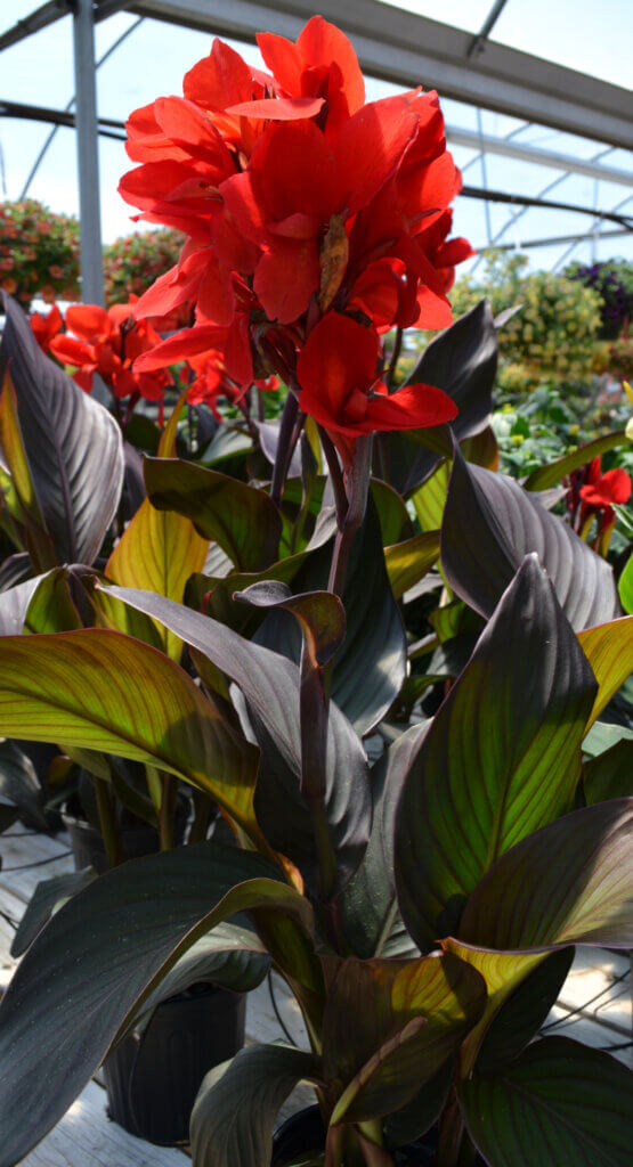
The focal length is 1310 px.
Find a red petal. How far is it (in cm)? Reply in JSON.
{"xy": [372, 148], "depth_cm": 73.0}
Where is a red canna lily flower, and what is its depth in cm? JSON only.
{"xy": [358, 385], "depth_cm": 74.5}
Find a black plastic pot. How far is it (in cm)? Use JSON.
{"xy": [173, 1062], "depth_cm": 125.5}
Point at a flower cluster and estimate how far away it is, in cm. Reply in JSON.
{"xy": [301, 227], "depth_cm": 72.6}
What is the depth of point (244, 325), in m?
0.79
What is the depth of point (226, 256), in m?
0.74
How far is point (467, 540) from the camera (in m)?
1.04
